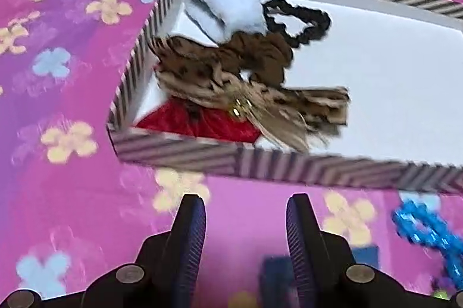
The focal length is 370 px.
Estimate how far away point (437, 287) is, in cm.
18.3
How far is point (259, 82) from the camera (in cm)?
25.2
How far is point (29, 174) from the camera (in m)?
0.217
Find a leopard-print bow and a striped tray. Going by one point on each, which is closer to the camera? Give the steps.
Leopard-print bow: at (288, 115), depth ~ 24.7 cm
Striped tray: at (165, 150), depth ~ 21.2 cm
Comparison: 21.2 < 24.7
Closer: striped tray
